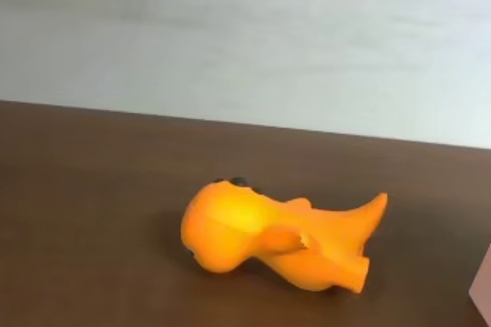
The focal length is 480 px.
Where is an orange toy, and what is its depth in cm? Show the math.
Position in the image: (306, 241)
Endpoints: (183, 225), (364, 243)
Size in the image = √((364 − 183)² + (243 − 225)²) = 182 px
Real size ≈ 13.0 cm
Distance = focal length × real size ÷ size in the image = 480 × 13.0 ÷ 182 = 34.3 cm
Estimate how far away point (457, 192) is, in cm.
51.8
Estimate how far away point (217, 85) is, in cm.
59.4
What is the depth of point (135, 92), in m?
0.60
